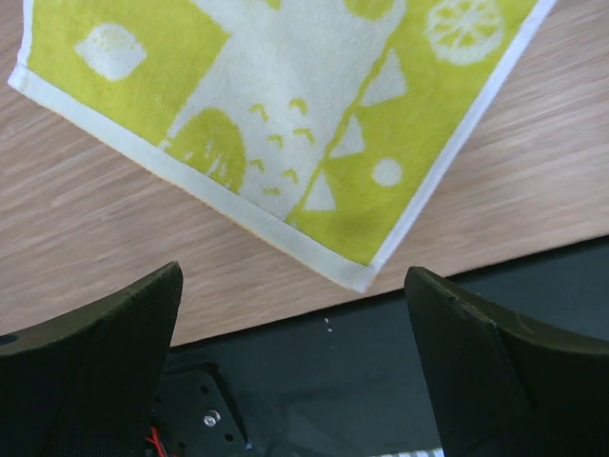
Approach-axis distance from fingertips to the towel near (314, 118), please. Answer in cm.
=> 8.4
